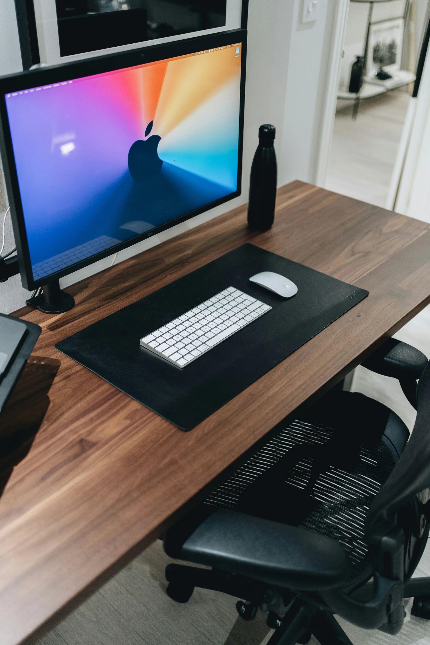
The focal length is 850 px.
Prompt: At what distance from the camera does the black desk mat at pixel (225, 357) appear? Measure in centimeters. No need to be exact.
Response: Roughly 160 centimeters.

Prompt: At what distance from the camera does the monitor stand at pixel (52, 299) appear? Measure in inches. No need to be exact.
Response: Approximately 68 inches.

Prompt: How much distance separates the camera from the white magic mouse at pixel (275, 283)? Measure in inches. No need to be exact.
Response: I'd say 70 inches.

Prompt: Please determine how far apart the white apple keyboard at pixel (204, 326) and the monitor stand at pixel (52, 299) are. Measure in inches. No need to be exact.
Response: Approximately 13 inches.

